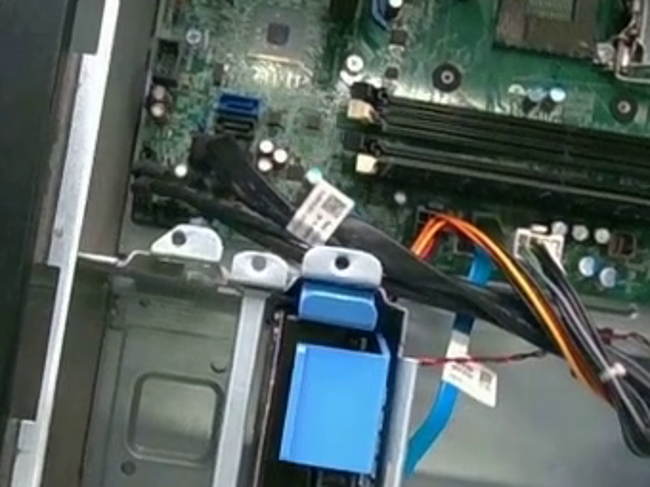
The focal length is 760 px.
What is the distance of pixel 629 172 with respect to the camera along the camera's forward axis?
315 mm

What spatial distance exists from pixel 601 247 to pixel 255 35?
0.546 ft

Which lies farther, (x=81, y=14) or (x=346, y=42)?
(x=346, y=42)

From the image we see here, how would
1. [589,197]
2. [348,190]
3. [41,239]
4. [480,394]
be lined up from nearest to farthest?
[41,239] < [480,394] < [589,197] < [348,190]

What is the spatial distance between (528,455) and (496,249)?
0.110m

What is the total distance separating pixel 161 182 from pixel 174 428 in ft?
0.361

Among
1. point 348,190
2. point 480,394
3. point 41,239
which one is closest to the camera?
point 41,239

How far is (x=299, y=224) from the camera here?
0.243 metres

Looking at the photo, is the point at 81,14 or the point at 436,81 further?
the point at 436,81

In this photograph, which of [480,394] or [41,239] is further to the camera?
[480,394]

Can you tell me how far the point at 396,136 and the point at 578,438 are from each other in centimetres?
15.2

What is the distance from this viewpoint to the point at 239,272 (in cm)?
16.5

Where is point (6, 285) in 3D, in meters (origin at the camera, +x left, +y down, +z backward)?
(0.063, 0.008, -0.146)

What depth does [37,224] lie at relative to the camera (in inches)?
5.86

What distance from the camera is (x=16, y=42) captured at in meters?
0.150

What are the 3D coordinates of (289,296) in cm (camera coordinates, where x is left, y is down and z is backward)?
(0.8, 1.2, -17.3)

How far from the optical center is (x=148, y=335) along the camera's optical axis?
315 millimetres

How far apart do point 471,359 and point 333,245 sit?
64 mm

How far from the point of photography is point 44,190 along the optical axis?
150mm

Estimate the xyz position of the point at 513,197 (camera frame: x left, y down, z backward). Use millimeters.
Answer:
(-73, -18, -302)

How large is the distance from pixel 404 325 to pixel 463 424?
0.162 m

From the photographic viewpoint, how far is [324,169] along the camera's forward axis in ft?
1.022

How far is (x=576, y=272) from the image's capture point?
0.315 metres
